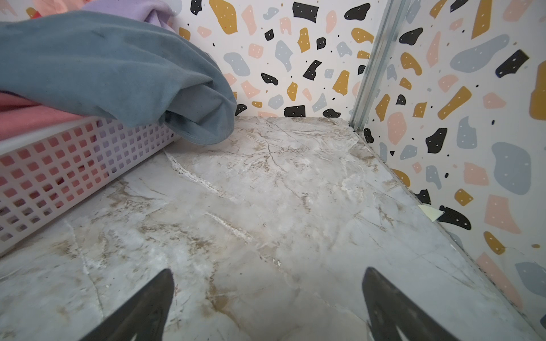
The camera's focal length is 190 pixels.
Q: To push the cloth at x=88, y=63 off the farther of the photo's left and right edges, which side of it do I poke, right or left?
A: left
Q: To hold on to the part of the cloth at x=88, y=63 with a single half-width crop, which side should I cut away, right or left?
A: right
